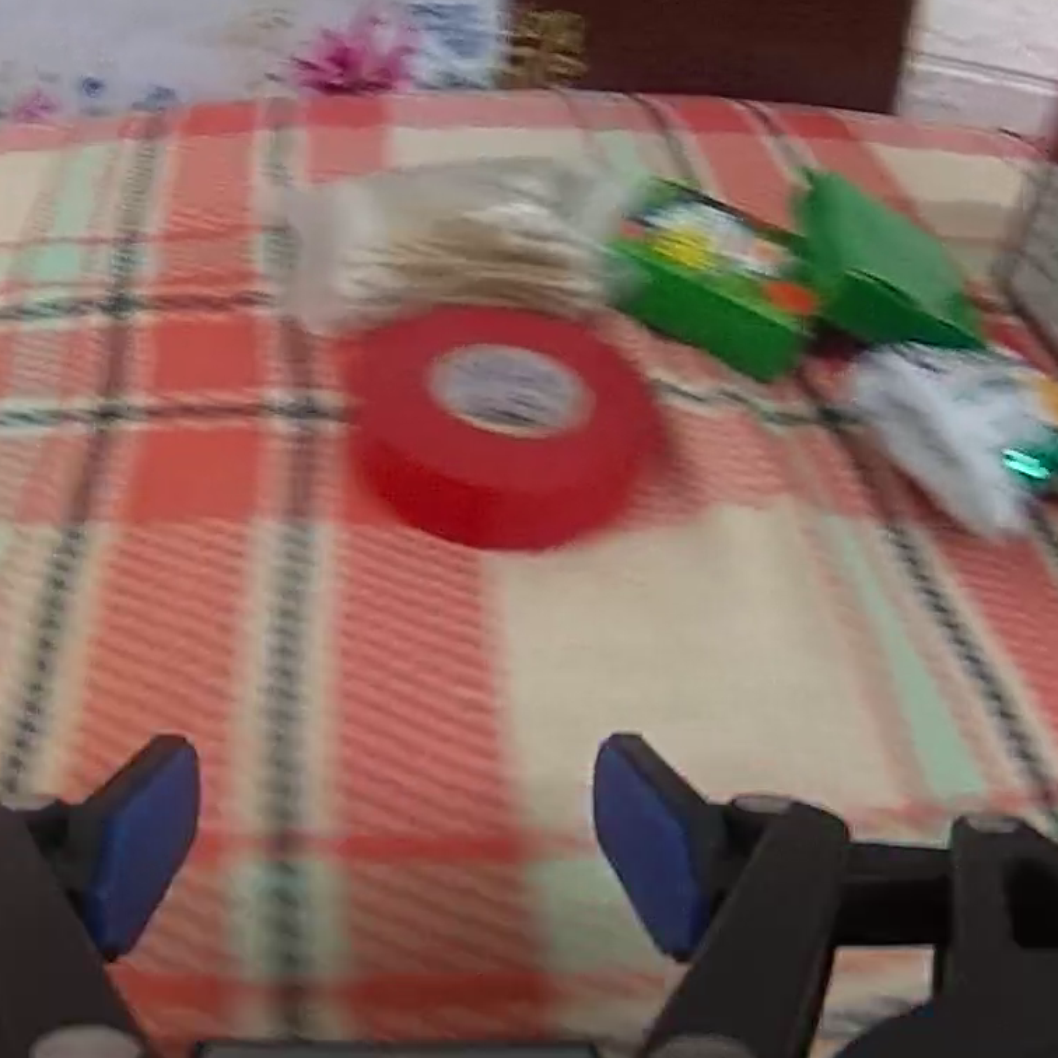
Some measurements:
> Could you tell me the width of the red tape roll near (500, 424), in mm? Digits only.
70
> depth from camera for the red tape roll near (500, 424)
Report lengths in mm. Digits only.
236
